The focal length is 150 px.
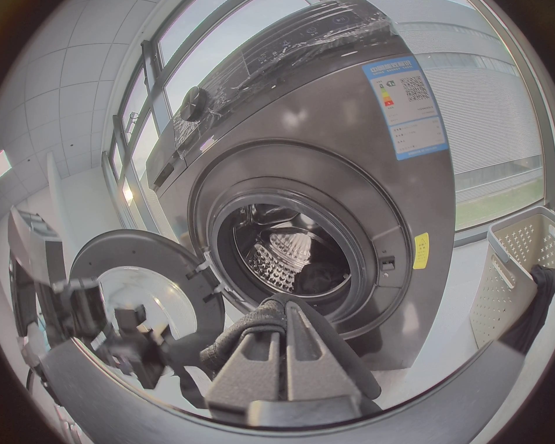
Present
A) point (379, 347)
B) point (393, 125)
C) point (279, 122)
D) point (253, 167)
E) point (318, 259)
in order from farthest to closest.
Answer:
1. point (318, 259)
2. point (379, 347)
3. point (253, 167)
4. point (279, 122)
5. point (393, 125)

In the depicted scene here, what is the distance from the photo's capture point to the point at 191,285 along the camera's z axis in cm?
33.1

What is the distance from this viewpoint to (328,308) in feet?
1.001

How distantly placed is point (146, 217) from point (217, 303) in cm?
261.1

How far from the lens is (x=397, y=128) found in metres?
0.116

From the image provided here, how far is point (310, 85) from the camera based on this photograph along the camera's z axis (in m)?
0.131

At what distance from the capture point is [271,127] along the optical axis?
0.171 m

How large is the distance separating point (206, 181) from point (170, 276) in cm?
24.5

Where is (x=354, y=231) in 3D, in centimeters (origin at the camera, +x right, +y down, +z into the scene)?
(10.5, 1.3, 19.3)

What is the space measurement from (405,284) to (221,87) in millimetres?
400

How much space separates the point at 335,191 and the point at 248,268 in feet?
1.122

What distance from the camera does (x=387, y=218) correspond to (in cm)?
16.3

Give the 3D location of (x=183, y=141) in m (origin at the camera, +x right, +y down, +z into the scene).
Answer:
(-0.170, -0.145, 0.227)

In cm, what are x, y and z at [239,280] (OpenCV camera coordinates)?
(-10.2, 15.7, 38.2)

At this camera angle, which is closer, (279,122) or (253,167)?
(279,122)

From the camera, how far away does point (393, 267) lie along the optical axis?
182 mm

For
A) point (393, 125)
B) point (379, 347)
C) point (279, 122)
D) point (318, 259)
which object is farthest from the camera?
point (318, 259)

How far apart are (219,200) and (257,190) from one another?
9.0cm

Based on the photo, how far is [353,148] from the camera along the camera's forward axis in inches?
5.75

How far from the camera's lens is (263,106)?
161mm

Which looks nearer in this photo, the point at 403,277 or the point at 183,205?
the point at 403,277

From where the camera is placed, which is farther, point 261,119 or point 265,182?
point 265,182

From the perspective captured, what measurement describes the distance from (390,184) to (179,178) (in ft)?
1.204
